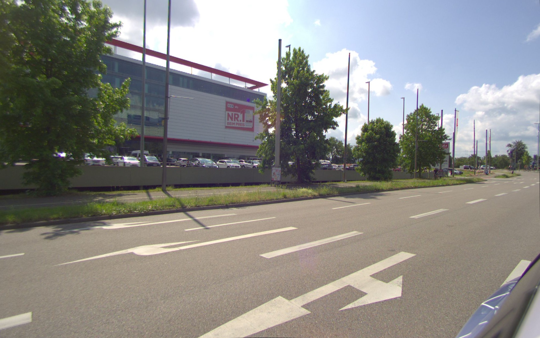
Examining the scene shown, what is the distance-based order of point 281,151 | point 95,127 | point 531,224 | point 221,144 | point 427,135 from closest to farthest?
1. point 531,224
2. point 95,127
3. point 281,151
4. point 427,135
5. point 221,144

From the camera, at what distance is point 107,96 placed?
38.9 feet

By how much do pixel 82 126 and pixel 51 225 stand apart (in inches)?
286

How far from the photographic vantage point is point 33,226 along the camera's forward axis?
702 cm

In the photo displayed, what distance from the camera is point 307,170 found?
2244 centimetres

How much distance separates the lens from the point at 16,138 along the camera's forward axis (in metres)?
11.2

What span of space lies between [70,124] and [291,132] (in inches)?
552

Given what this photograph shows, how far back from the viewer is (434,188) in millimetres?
22028

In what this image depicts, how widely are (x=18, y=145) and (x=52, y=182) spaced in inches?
69.4

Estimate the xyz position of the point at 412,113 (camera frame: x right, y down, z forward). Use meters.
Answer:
(21.08, -7.25, 40.37)

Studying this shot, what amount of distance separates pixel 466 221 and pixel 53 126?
15.0m

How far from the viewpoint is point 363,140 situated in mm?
30808

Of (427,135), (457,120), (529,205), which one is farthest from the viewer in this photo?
(457,120)

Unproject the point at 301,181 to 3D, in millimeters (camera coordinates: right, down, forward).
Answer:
(2885, 1245, 22642)

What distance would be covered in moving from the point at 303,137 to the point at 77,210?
16.1 metres

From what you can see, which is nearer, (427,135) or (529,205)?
(529,205)

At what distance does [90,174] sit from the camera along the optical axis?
683 inches

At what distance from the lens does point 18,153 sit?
10600mm

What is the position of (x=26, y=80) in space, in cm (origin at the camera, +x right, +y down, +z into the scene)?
(-821, -280, 955)

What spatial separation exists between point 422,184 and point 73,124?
24.8m

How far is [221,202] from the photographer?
10879mm

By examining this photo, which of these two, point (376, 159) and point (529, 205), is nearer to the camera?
point (529, 205)

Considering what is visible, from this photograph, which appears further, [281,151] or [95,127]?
[281,151]
